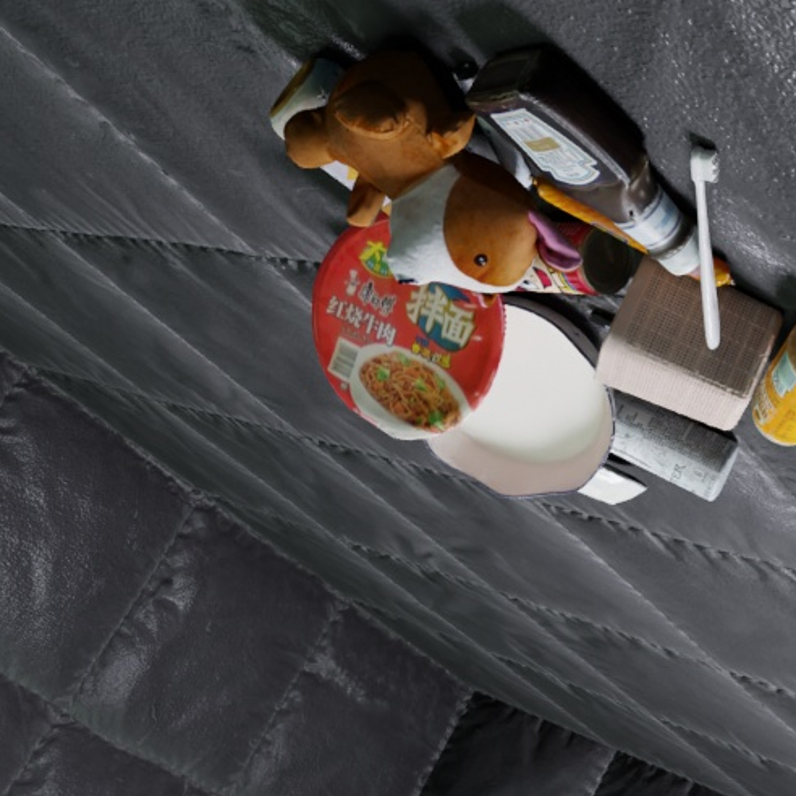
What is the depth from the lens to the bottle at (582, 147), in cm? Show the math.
Edge pixels: (489, 60), (696, 269)
Actual size across the line of sight ≈ 19.3 cm
Size in pixels = √((696 - 489)² + (269 - 60)²) = 294 px
Focal length ≈ 1480 px
Depth = focal length · actual size / size in pixels = 1480 · 19.3 / 294 = 97.2 cm
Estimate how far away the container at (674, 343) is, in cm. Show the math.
Edge pixels: (614, 316), (763, 373)
Actual size across the line of sight ≈ 11.7 cm
Size in pixels = √((763 - 614)² + (373 - 316)²) = 160 px
Depth = focal length · actual size / size in pixels = 1480 · 11.7 / 160 = 108.2 cm
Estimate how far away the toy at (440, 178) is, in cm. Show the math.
Edge pixels: (345, 70), (514, 290)
Actual size across the line of sight ≈ 18.9 cm
Size in pixels = √((514 - 345)² + (290 - 70)²) = 277 px
Depth = focal length · actual size / size in pixels = 1480 · 18.9 / 277 = 101.0 cm
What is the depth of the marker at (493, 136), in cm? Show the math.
Edge pixels: (476, 70), (530, 190)
Actual size across the line of sight ≈ 9.2 cm
Size in pixels = √((530 - 476)² + (190 - 70)²) = 132 px
Depth = focal length · actual size / size in pixels = 1480 · 9.2 / 132 = 103.2 cm
